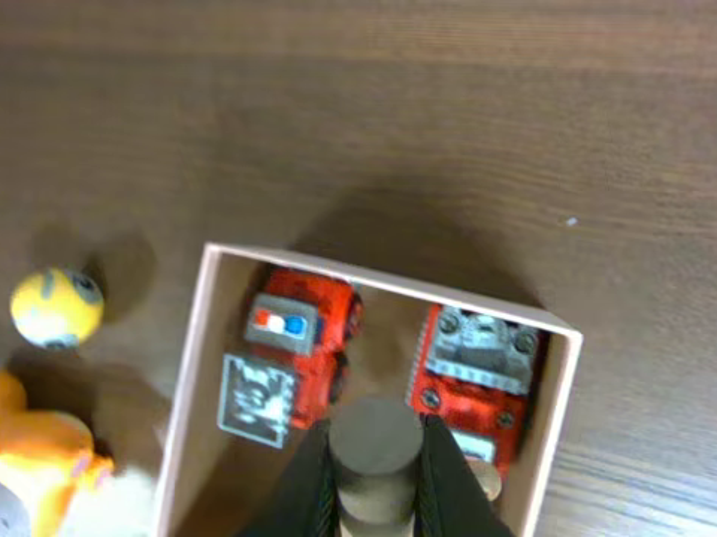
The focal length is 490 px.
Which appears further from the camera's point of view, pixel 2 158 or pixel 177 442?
pixel 2 158

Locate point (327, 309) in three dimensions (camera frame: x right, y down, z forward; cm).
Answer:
(-1.8, 2.4, 29.0)

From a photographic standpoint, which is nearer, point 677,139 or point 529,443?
point 529,443

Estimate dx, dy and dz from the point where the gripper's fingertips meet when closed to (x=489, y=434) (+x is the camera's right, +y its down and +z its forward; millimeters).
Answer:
(68, 52, 157)

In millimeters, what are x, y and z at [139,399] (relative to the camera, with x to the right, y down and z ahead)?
(-170, 102, 377)

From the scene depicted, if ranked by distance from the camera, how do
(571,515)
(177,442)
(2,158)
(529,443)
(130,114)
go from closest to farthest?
(529,443) → (177,442) → (571,515) → (130,114) → (2,158)

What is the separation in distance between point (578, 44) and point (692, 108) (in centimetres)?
7.8

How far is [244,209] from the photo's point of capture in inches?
14.00

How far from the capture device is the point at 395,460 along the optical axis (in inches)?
3.04

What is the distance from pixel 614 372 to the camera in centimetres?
29.9

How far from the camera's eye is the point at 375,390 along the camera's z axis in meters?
0.332

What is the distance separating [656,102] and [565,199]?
0.079 m

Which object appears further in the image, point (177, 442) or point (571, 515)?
point (571, 515)

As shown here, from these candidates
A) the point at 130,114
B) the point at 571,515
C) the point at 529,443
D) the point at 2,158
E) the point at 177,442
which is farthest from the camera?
the point at 2,158

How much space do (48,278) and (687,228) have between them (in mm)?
430

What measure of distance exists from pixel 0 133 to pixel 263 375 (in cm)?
33.0

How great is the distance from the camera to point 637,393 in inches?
11.66

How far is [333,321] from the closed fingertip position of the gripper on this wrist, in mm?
201

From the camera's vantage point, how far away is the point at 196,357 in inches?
10.63

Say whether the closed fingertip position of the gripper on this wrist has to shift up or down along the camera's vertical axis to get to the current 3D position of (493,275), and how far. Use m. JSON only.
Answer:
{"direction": "up", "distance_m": 0.030}

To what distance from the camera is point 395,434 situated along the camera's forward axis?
0.264ft

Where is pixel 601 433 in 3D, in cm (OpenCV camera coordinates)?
(15.2, 10.3, 30.1)

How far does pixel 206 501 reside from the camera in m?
0.323

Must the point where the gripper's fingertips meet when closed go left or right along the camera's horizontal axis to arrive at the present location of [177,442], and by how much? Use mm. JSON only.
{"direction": "left", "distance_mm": 103}

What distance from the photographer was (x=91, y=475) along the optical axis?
370mm

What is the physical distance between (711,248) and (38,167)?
19.42 inches

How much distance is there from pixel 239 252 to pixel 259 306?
38 mm
